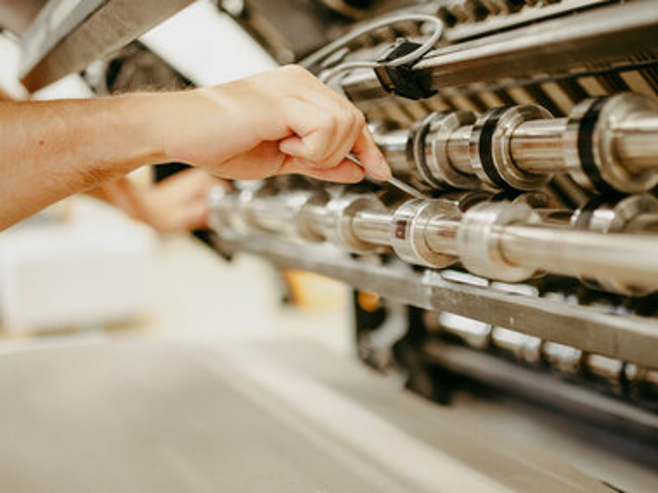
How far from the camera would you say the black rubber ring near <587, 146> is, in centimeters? 59.9 centimeters
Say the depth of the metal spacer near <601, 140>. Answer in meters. 0.592 meters
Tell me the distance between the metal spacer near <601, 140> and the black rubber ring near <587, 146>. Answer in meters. 0.011 meters
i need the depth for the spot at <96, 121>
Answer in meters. 0.809 meters
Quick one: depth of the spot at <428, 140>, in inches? 30.9 inches
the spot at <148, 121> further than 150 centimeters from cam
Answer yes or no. no
